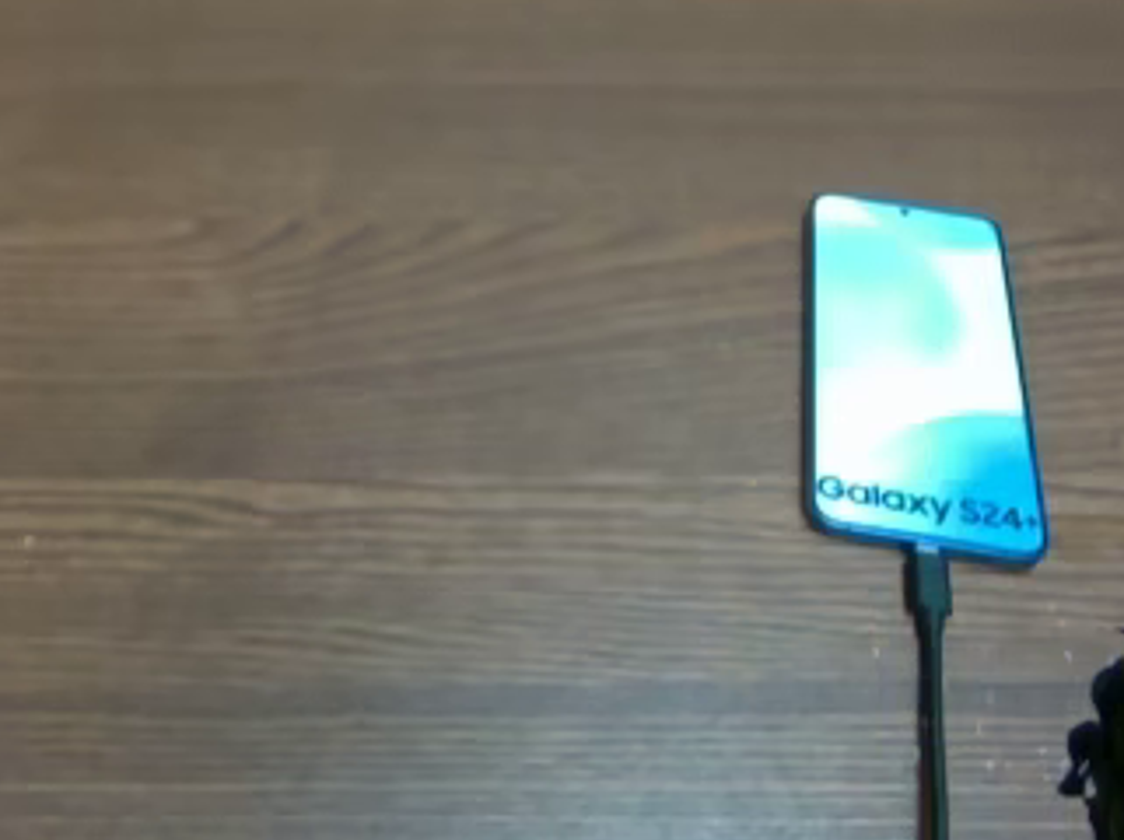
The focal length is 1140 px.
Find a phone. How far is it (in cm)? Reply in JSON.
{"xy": [922, 481], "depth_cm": 37.1}
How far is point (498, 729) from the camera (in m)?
0.319
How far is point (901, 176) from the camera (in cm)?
48.3
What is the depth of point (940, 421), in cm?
38.6
